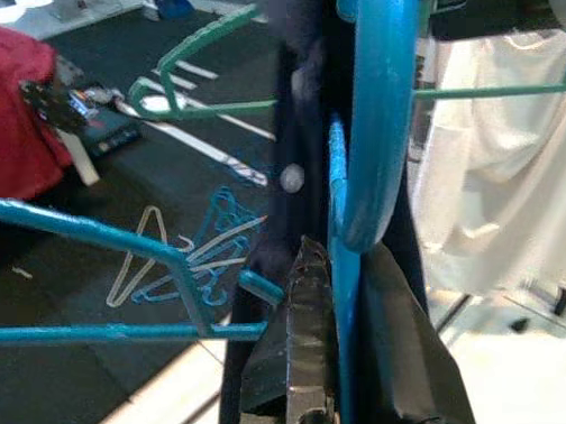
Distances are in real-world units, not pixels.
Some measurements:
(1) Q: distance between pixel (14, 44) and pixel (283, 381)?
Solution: About 60in, straight-line.
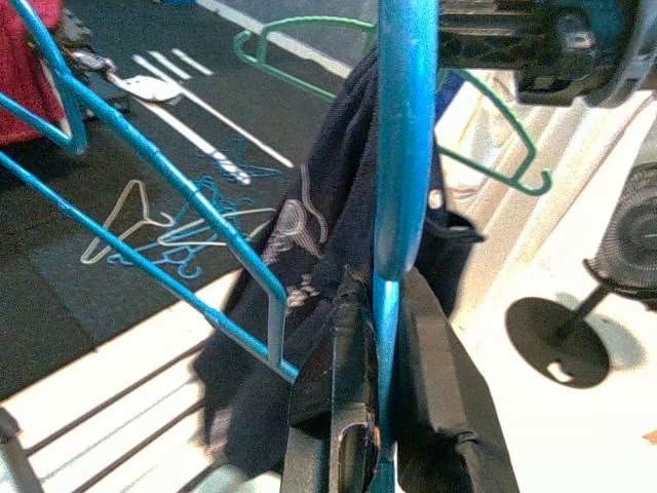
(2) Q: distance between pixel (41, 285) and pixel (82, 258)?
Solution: About 4in, straight-line.
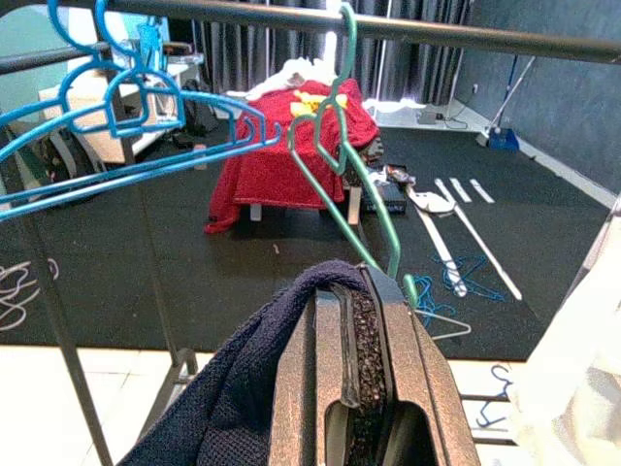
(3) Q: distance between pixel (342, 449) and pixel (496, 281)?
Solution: About 62in, straight-line.
